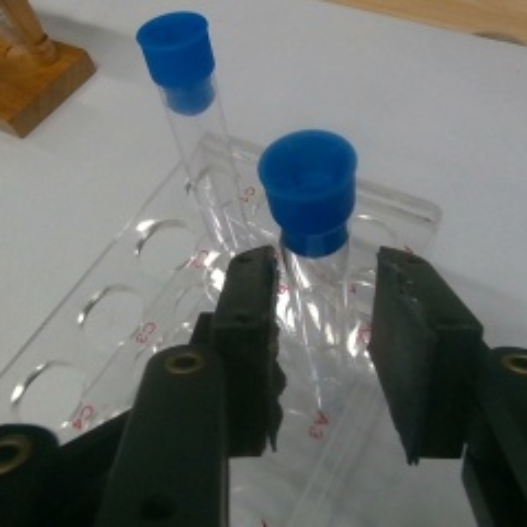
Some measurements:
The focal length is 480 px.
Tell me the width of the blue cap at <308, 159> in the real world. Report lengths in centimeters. Close to 1.2 cm.
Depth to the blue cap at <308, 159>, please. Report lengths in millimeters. Somewhere near 66 mm.
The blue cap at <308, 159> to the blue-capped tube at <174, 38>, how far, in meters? Somewhere around 0.059 m.
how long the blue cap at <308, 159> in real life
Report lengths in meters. Around 0.018 m, longest side.
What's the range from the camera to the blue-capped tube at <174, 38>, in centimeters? Maybe 10.5 cm.
